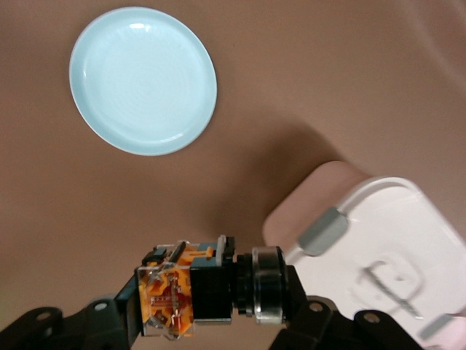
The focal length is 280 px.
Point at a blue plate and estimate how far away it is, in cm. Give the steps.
Location: (143, 81)
Opposite edges: (69, 81), (216, 81)
Apparent size = 216 - 69 = 147 px
Real size: about 18.8 cm
Distance from the camera = focal length * real size / apparent size = 280 * 18.8 / 147 = 35.8 cm
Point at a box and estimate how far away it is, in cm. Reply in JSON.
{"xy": [385, 247], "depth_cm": 37.6}
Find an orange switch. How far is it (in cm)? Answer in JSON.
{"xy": [191, 288], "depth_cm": 11.9}
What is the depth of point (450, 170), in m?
0.54
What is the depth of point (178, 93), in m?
0.39
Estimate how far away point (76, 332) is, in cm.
10.4
